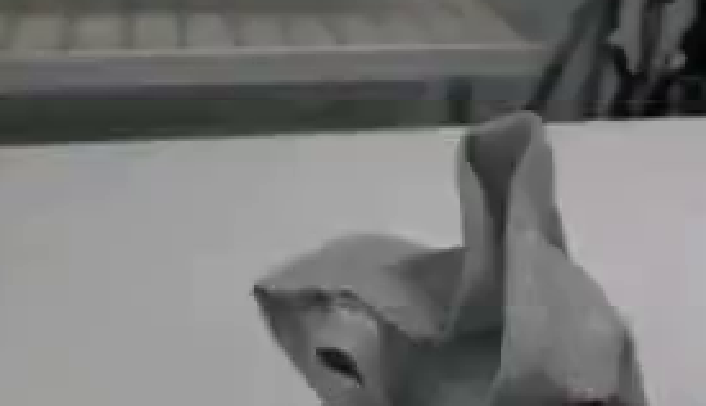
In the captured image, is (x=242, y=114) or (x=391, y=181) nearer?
(x=391, y=181)

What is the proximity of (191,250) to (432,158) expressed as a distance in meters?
0.188

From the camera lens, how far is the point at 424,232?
1.669 feet

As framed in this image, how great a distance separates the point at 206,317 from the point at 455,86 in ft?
3.396

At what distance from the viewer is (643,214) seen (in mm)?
529

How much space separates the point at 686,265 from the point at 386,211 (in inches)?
7.26

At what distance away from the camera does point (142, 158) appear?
582mm

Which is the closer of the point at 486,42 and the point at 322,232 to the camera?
the point at 322,232

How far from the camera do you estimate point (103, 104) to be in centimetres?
131.3

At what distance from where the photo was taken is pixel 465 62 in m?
1.028

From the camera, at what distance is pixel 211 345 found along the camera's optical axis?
0.410m

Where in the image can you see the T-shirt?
(471,309)

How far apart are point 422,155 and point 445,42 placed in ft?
1.540

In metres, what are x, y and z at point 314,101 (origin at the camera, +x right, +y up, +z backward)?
(-0.054, 0.158, -1.367)

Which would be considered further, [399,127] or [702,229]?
[399,127]

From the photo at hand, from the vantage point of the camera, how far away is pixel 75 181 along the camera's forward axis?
555 millimetres

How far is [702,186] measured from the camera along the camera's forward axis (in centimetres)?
56.9

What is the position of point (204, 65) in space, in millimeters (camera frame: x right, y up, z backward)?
(-156, 149, -974)
